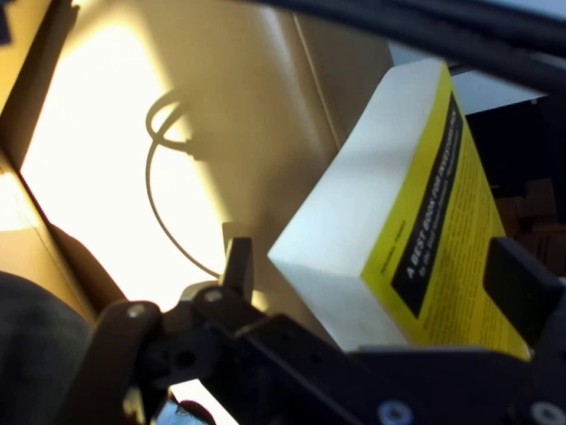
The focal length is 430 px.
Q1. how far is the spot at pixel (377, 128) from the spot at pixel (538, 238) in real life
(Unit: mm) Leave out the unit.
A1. 4204

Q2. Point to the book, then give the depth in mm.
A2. (407, 219), 152 millimeters

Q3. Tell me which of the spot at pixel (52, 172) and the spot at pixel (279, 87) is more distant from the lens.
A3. spot at pixel (52, 172)

